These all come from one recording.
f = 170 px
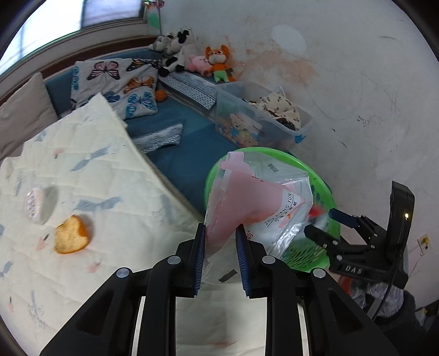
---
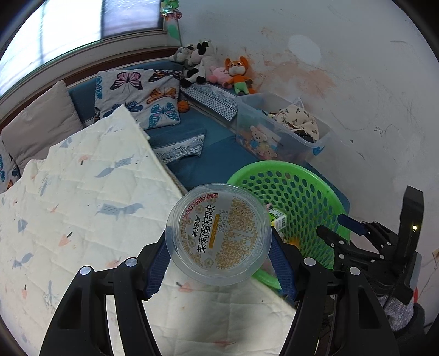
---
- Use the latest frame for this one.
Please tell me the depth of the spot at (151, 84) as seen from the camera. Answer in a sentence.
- It's about 888 millimeters away.
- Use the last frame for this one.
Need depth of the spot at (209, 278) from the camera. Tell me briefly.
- 106 millimeters from the camera.
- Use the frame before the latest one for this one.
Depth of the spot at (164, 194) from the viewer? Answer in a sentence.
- It's about 239 millimeters away.
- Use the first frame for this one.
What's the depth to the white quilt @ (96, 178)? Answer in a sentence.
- I'd say 228 millimeters.
